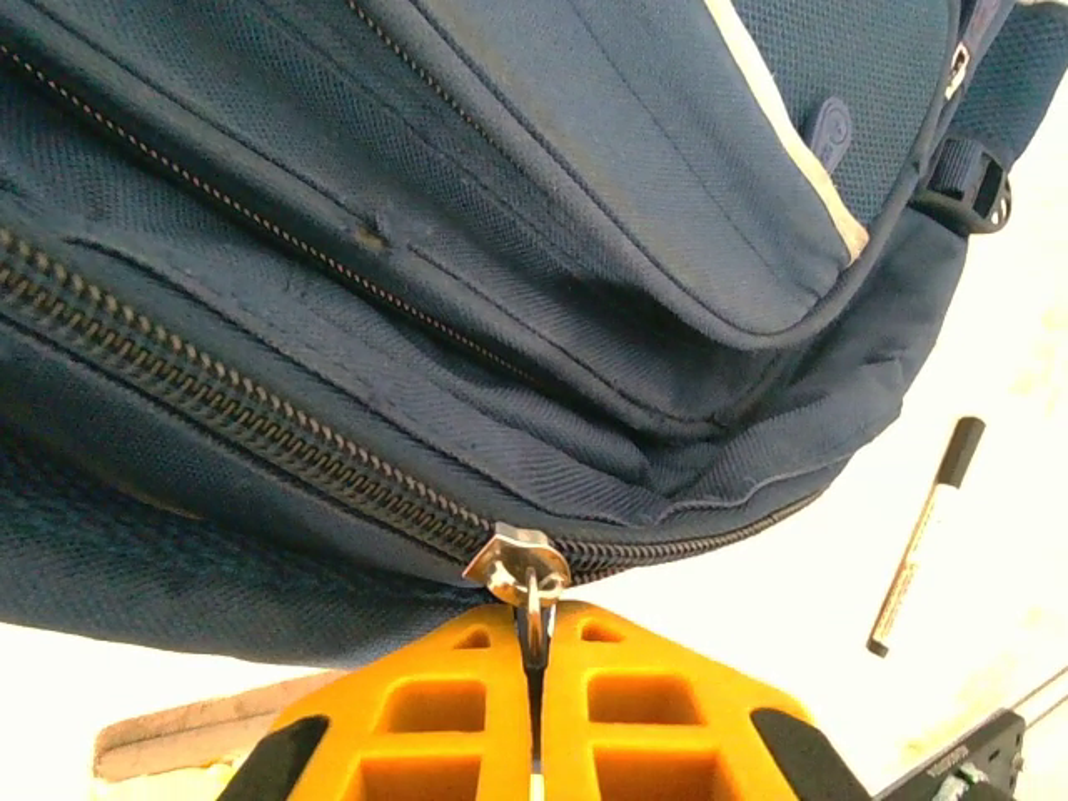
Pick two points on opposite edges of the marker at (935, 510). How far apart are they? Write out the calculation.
True span ≈ 14.3 cm
Edges: (876, 655), (974, 417)
Span in pixels = √((974 − 876)² + (655 − 417)²) = 257 px
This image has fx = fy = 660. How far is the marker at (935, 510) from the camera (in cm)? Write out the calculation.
Depth = focal length × true span ÷ span in pixels = 660 × 14.3 ÷ 257 = 36.7 cm
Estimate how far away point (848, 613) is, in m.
0.333
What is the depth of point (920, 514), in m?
0.353
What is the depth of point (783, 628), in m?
0.306
